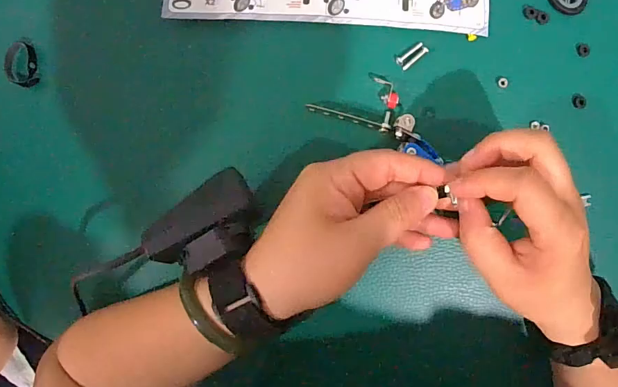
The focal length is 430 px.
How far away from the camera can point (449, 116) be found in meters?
0.275

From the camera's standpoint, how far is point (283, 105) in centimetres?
27.7

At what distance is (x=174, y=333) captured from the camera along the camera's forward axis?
245 millimetres

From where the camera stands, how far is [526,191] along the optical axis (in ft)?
0.620

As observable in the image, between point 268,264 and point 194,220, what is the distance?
0.048 metres

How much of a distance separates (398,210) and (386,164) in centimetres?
2.6

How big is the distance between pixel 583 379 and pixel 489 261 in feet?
0.439

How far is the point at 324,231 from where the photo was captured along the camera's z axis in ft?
0.705

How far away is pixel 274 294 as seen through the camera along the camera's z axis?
21.7 centimetres

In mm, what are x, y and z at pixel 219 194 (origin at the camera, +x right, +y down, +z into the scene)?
(-50, 1, 235)

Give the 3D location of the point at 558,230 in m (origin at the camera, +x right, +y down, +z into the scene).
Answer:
(0.122, 0.023, 0.188)

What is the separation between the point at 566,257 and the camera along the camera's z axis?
194 mm

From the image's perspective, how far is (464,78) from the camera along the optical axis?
270 mm

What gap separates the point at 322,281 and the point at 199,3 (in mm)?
197

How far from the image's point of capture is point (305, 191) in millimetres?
220

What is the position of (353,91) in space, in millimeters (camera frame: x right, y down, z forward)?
(29, -67, 276)
